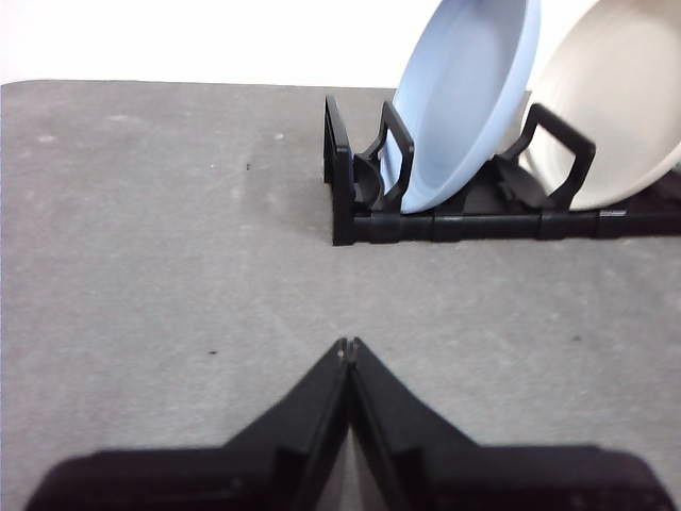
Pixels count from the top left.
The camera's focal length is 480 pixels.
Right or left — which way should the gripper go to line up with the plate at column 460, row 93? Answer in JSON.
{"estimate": "right"}
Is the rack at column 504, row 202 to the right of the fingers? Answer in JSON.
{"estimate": true}
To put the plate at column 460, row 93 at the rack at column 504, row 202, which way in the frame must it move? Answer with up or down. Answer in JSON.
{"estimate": "down"}
